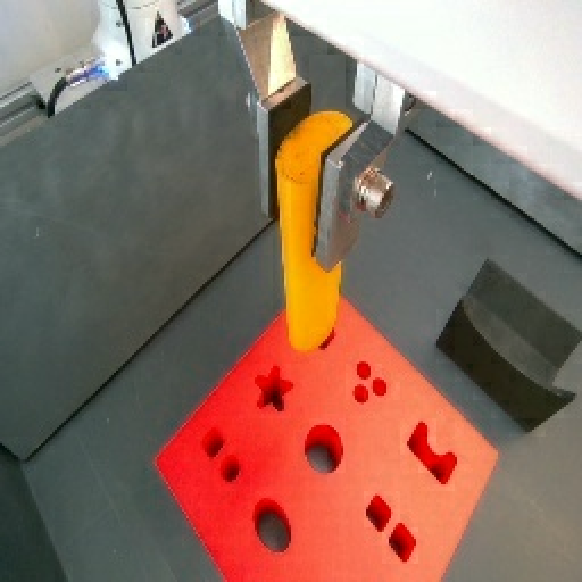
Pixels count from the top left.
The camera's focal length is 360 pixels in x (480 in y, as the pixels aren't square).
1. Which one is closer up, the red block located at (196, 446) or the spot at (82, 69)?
the red block located at (196, 446)
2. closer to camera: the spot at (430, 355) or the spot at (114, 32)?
the spot at (430, 355)
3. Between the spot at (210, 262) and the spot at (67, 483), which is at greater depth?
the spot at (210, 262)
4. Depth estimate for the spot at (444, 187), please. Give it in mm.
547 mm
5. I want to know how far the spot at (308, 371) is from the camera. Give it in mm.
364 mm
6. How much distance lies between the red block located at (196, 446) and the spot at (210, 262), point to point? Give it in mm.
190 mm
